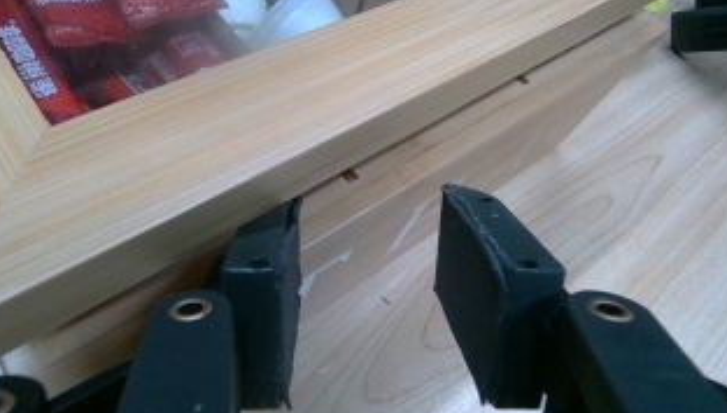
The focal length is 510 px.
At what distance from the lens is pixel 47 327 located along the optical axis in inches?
2.58

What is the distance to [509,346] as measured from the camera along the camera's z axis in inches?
3.08

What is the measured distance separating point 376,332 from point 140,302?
0.113 meters

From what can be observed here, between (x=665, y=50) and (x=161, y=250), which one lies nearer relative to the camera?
(x=161, y=250)

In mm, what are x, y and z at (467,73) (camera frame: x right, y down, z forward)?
(20, -26, 100)

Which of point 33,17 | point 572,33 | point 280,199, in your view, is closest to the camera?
point 280,199

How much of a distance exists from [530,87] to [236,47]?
0.085 meters

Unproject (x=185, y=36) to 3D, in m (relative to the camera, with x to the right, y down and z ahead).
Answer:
(-0.048, -0.046, 0.132)

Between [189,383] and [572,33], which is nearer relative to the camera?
[189,383]

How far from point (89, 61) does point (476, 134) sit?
100 mm

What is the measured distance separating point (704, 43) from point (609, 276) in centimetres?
18.4

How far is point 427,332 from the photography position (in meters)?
0.188

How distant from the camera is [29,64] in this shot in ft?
0.360

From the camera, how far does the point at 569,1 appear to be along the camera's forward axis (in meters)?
0.136

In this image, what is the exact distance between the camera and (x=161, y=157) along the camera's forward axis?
7.4cm

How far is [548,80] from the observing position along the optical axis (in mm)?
157

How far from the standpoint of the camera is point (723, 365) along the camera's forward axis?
216 mm

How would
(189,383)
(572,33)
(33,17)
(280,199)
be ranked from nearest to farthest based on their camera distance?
(189,383) → (280,199) → (33,17) → (572,33)

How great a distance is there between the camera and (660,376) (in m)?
0.059

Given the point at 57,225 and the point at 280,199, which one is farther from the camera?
the point at 280,199

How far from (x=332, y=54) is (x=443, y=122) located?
0.132 feet

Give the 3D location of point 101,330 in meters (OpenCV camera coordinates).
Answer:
(-0.042, 0.020, 0.079)
